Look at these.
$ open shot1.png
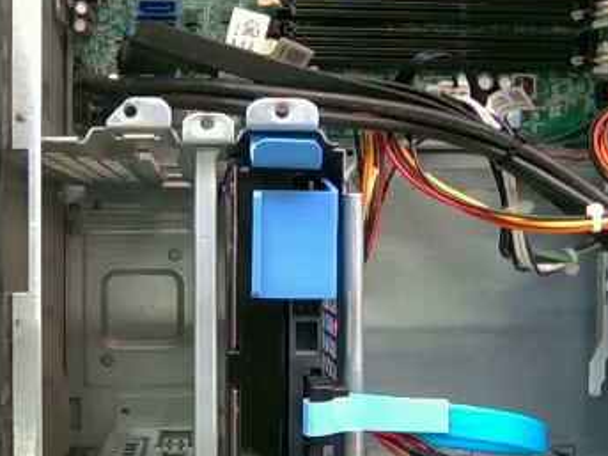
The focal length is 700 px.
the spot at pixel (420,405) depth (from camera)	6.5 inches
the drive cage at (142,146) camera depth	7.4 inches
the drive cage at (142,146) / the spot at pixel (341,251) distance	2.4 inches
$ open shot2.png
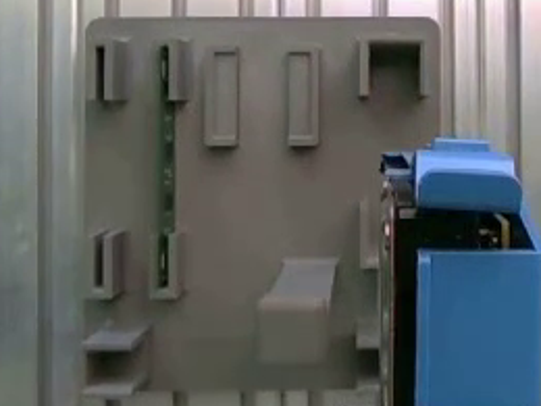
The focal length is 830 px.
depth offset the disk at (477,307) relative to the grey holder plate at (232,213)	-14.7 inches
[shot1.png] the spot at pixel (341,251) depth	7.1 inches
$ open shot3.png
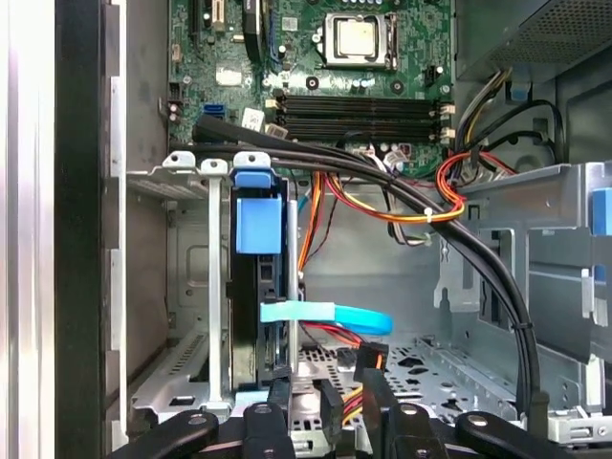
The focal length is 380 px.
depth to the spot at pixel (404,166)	13.0 inches
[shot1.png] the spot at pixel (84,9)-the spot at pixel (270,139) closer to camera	the spot at pixel (270,139)
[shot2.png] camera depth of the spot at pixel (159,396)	20.3 inches
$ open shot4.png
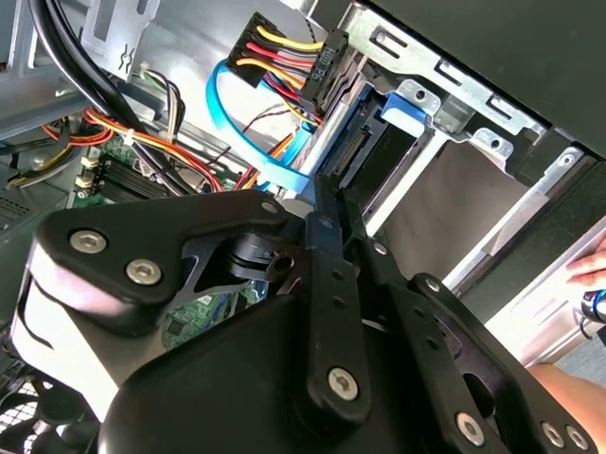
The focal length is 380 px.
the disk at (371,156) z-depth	6.2 inches
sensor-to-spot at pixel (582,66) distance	4.5 inches
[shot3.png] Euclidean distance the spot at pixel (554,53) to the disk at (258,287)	11.7 inches
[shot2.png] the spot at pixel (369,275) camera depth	19.1 inches
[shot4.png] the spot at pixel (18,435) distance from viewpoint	11.8 inches
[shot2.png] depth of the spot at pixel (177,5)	19.4 inches
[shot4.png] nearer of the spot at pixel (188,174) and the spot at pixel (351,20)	the spot at pixel (351,20)
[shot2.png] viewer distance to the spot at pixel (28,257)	20.3 inches
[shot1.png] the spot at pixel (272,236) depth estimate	6.6 inches
